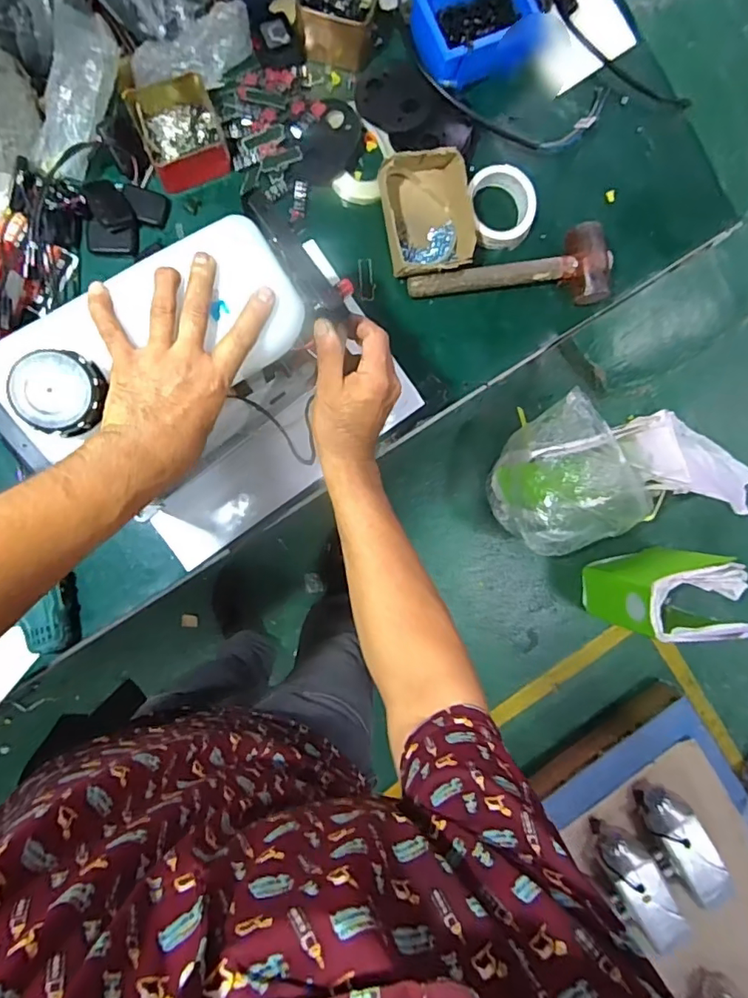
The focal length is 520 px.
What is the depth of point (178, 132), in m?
0.638
